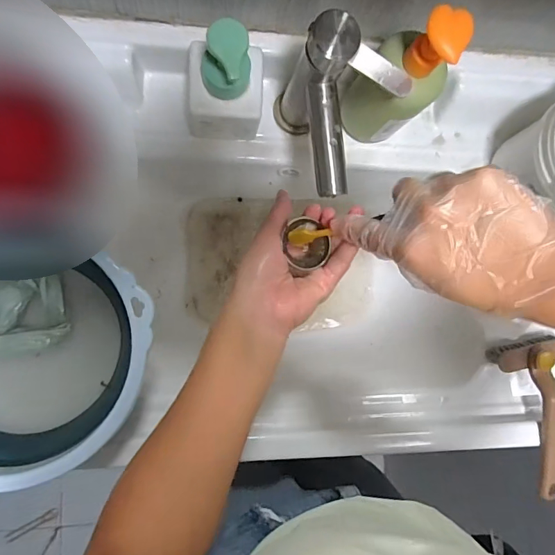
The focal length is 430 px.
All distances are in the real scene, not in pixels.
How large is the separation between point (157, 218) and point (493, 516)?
0.64 meters

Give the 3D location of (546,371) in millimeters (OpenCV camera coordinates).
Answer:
(312, 109, 504)

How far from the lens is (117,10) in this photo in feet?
1.42

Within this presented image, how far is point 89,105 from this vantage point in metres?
0.47

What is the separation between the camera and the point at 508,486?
627 mm

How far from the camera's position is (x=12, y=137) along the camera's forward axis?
0.43 meters

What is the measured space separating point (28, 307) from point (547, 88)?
24.59 inches

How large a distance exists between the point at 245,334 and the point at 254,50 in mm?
292

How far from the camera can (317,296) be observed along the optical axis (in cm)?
33.6

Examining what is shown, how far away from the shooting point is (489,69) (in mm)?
498

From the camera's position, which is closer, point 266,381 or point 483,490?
point 266,381

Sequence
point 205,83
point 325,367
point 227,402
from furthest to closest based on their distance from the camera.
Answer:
point 325,367
point 205,83
point 227,402

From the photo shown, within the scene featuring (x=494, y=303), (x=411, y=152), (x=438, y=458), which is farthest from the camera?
(x=438, y=458)

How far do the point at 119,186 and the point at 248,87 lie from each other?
0.652 ft

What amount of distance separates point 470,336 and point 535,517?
28.1cm

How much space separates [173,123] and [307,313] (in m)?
0.33

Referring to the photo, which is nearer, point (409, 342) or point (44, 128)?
point (44, 128)

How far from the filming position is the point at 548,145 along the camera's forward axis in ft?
1.44

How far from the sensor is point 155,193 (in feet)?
1.84

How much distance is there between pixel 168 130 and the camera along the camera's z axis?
1.752 ft

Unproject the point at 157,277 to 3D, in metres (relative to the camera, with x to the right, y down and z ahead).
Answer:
(-0.162, 0.000, 0.585)

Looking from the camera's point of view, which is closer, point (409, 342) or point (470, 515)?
point (409, 342)

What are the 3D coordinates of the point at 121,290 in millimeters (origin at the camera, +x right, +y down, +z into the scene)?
(-142, 12, 393)
